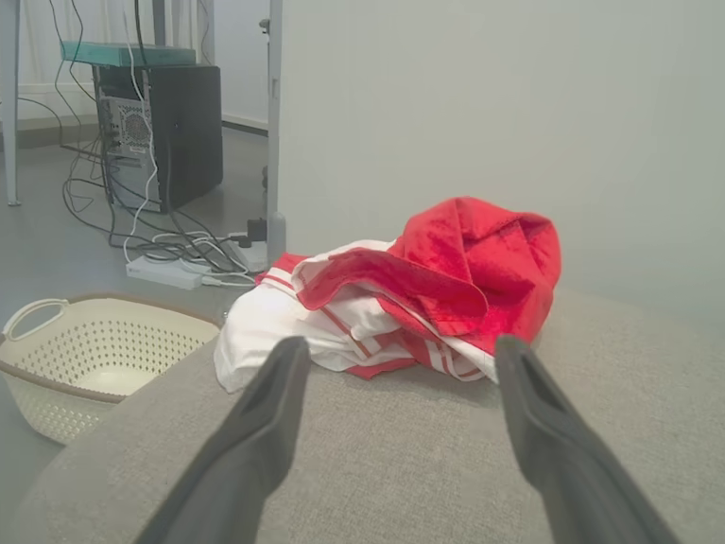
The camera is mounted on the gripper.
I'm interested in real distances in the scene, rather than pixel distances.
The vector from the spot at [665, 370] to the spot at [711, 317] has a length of 463 millimetres.
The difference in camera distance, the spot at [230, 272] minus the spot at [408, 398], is 956 millimetres.
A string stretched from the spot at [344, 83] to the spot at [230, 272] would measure 620 millimetres.
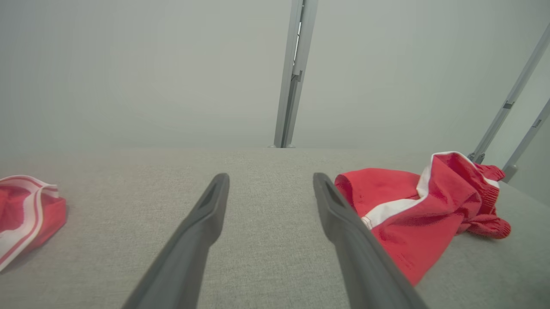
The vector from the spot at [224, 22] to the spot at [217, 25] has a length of 21 millimetres.
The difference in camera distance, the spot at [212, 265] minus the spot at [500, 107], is -697 millimetres.
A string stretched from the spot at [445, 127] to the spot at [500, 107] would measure 287 millimetres.
